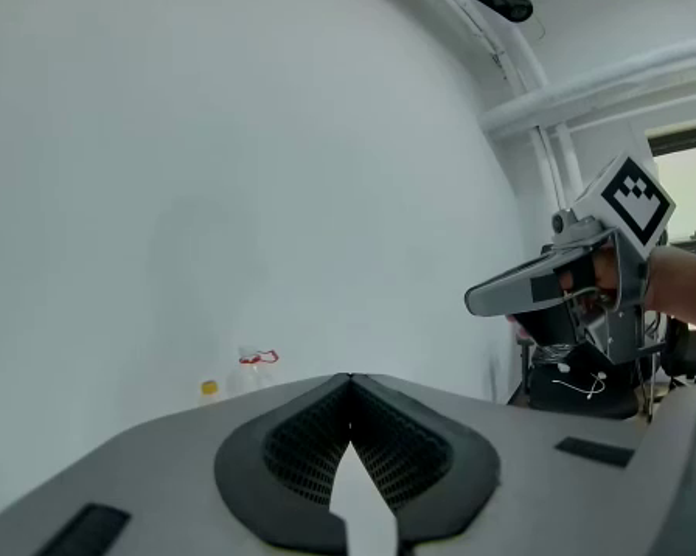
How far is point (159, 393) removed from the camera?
0.397m

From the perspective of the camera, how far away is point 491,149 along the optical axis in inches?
57.80

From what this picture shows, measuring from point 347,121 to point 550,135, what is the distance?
1.819 meters

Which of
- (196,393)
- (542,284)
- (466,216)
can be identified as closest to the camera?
(542,284)

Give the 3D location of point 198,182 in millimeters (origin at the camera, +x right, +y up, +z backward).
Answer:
(-359, 224, -475)

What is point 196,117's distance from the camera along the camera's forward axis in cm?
47.1

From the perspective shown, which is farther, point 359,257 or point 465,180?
point 465,180

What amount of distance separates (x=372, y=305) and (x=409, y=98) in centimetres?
107.5

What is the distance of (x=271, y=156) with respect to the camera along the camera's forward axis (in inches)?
22.91

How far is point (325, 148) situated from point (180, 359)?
71.2 centimetres

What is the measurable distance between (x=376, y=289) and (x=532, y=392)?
1.155m

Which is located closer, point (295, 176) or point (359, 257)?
point (295, 176)

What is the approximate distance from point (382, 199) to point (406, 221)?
132mm

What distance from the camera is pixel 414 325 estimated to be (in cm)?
85.3

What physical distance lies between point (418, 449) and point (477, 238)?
1365 mm

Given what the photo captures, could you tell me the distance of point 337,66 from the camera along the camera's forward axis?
29.79 inches

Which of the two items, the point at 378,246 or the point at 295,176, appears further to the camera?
the point at 378,246

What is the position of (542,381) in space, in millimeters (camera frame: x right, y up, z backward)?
(1049, -576, -1008)

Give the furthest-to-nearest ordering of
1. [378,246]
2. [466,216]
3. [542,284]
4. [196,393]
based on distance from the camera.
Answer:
[466,216] > [378,246] > [196,393] > [542,284]

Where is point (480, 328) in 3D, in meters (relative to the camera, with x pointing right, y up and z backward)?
(0.715, -0.280, -1.163)

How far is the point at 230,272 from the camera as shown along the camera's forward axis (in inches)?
20.08

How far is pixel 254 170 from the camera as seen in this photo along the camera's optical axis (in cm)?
55.4

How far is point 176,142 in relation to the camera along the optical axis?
0.444m
